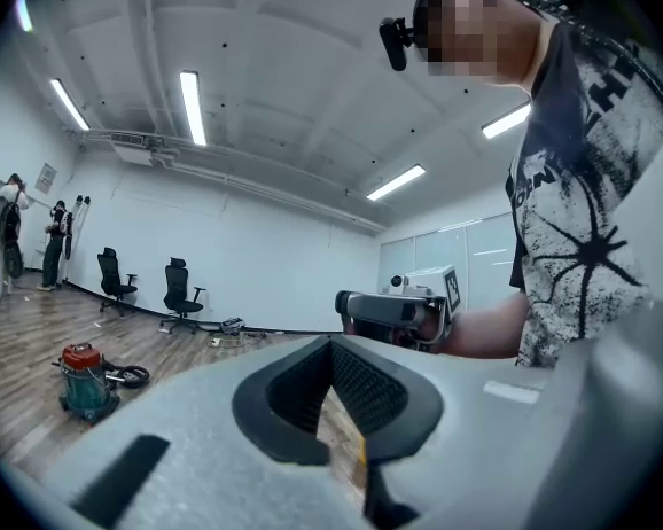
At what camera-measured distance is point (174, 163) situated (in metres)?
2.177

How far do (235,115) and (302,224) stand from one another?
8.590 feet

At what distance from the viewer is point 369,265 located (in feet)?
15.335

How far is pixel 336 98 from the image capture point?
197.9 cm

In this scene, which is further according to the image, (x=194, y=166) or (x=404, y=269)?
(x=404, y=269)

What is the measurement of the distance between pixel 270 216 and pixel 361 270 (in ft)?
8.735

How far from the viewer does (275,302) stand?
11.472 ft

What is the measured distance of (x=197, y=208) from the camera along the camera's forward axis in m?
2.868

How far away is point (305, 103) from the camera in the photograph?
6.912 feet

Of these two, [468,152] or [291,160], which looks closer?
[468,152]

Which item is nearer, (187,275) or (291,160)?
(187,275)

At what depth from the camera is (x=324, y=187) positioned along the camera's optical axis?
13.223 ft

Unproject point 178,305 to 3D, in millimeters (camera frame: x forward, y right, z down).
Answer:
(2218, -2487, 710)

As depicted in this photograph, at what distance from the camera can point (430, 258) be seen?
317.5 cm

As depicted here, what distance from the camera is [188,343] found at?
193.8 centimetres

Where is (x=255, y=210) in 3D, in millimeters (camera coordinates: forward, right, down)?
(3424, -1656, -1177)

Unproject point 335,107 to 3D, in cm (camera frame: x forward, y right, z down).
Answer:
(214.6, 9.0, -253.3)

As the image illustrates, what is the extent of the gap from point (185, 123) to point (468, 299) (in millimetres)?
5895

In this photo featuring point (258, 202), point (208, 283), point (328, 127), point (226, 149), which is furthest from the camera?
point (258, 202)

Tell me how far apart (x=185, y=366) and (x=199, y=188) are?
3.345m

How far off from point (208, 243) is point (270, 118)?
8.776 ft

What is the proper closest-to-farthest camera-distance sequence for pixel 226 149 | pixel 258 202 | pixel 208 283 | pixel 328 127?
1. pixel 226 149
2. pixel 328 127
3. pixel 208 283
4. pixel 258 202

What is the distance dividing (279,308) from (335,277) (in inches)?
59.20
